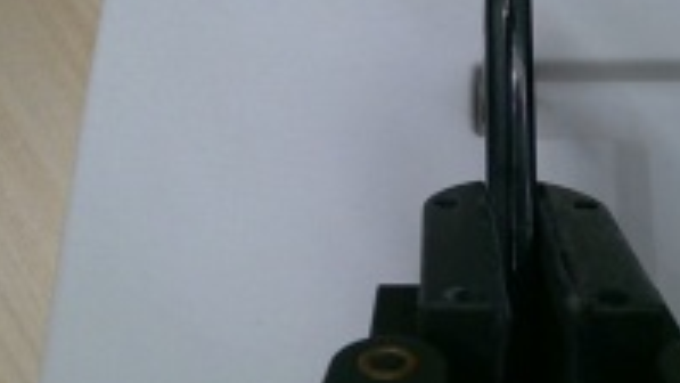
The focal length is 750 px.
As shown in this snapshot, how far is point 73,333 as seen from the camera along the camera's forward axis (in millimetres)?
152

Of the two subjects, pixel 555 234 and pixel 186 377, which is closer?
pixel 555 234

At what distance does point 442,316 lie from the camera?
75mm

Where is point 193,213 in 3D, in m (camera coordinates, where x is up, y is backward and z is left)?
(-0.004, -0.155, 0.029)

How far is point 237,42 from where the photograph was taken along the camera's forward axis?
163mm

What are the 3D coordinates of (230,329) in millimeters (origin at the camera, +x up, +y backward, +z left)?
(-27, -147, 20)

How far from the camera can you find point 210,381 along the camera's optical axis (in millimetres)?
139

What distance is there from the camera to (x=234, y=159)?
0.156 m

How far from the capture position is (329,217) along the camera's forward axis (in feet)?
0.477

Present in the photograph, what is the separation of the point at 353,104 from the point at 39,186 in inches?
3.35

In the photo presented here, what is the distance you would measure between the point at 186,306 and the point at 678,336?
10.0 centimetres

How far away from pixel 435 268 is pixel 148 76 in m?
0.102

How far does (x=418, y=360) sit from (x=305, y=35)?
4.07 inches

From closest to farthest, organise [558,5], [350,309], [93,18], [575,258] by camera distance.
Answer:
[575,258] < [350,309] < [558,5] < [93,18]

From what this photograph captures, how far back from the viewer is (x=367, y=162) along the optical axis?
0.491ft

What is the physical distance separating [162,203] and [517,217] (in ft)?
0.280

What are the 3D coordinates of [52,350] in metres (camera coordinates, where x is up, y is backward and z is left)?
(-0.031, -0.151, 0.055)

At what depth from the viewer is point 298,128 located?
0.156m

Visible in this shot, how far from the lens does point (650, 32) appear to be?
0.148m

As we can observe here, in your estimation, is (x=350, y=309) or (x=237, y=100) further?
(x=237, y=100)

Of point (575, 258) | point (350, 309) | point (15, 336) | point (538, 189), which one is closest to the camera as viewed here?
point (575, 258)

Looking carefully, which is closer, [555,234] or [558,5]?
[555,234]

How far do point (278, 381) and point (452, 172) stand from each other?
49mm
